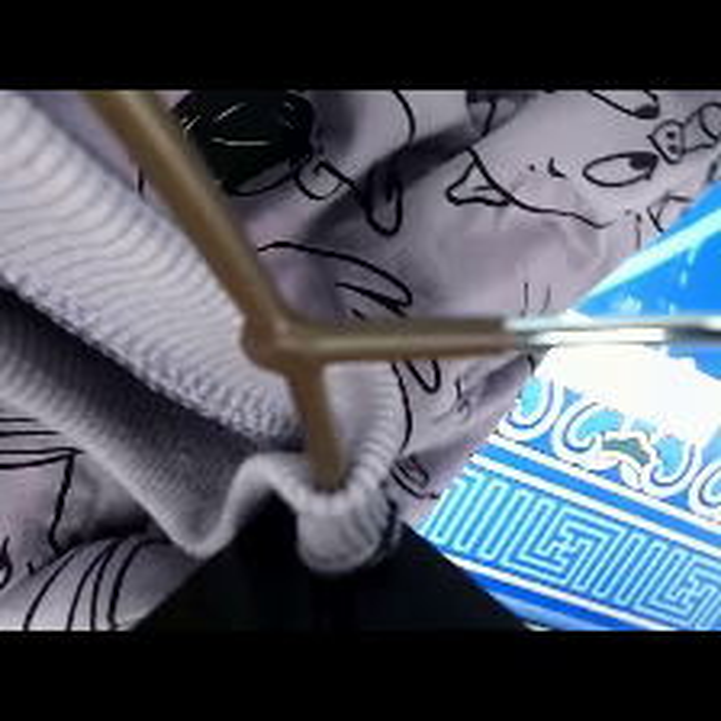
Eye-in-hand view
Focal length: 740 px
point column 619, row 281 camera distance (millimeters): 384
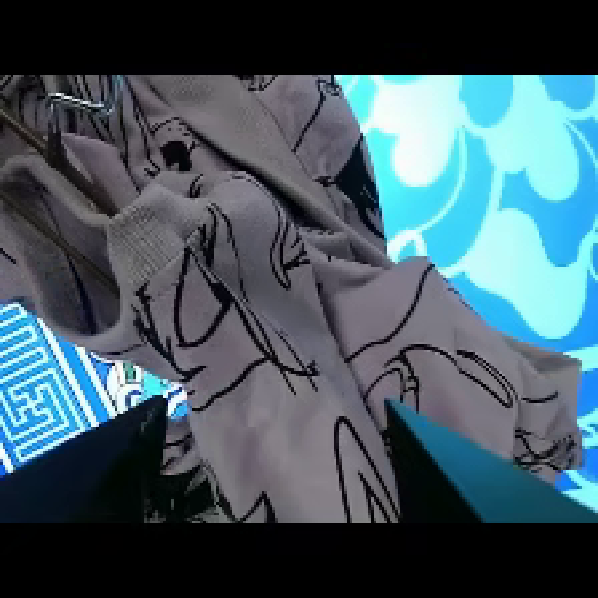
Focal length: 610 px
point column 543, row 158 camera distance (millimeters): 454
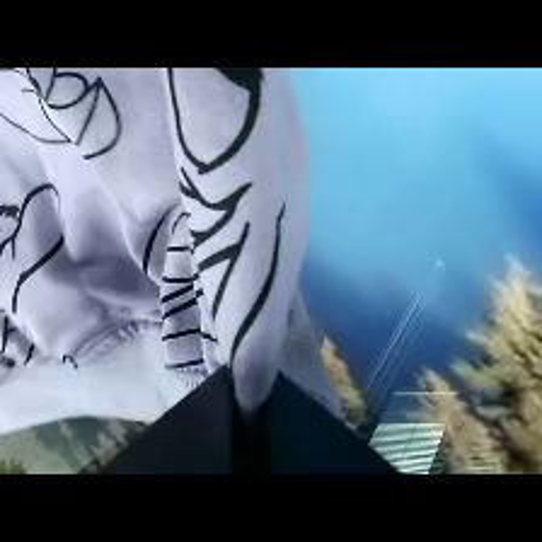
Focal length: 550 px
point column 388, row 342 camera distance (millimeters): 202
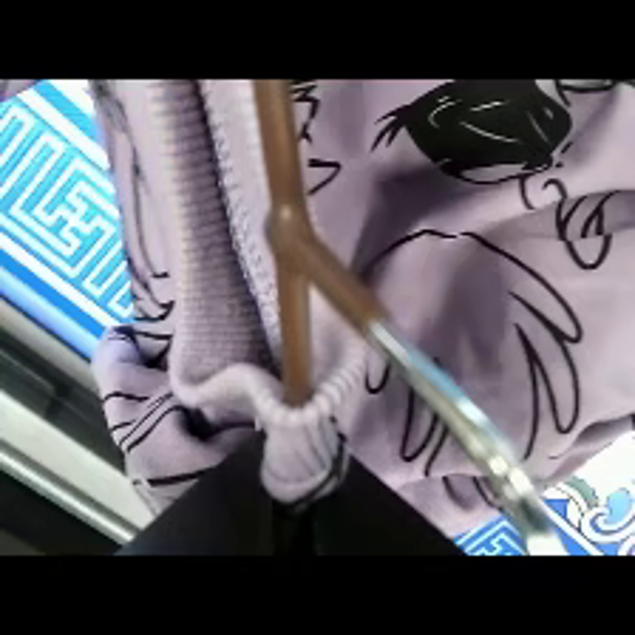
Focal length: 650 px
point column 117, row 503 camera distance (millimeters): 398
